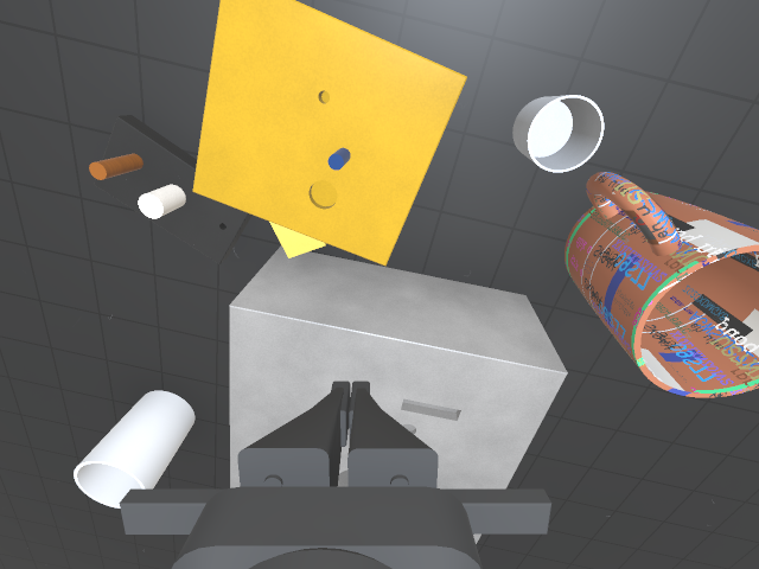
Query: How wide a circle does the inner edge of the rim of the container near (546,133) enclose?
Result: Approximately 30 millimetres
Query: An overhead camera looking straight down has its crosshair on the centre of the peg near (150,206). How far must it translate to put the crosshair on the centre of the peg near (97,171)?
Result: Approximately 26 millimetres
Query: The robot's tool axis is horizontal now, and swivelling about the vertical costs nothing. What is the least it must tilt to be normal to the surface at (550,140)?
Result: Approximately 90 degrees
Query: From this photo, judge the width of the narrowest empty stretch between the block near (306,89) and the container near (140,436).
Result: Approximately 208 millimetres
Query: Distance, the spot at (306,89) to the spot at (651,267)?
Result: Approximately 149 millimetres
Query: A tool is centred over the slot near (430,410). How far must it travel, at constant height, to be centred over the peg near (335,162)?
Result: Approximately 130 millimetres
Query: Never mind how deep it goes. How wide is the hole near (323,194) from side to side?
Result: Approximately 11 millimetres
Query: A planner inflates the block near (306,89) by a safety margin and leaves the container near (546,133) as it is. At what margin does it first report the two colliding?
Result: Approximately 38 millimetres
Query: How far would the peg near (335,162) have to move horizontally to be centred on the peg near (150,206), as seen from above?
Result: Approximately 116 millimetres
